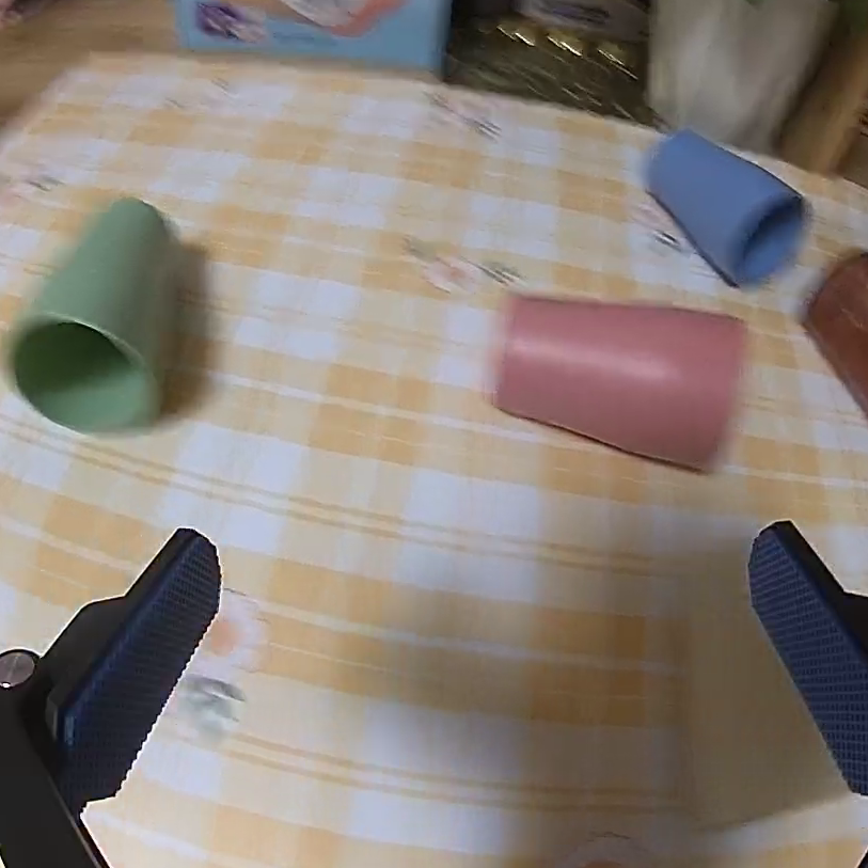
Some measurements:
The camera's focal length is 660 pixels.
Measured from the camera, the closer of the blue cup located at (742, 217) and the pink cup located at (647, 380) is the pink cup.
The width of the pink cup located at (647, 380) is 62mm.
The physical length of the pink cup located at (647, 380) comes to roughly 100mm.
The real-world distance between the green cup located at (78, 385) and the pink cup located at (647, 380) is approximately 256mm.
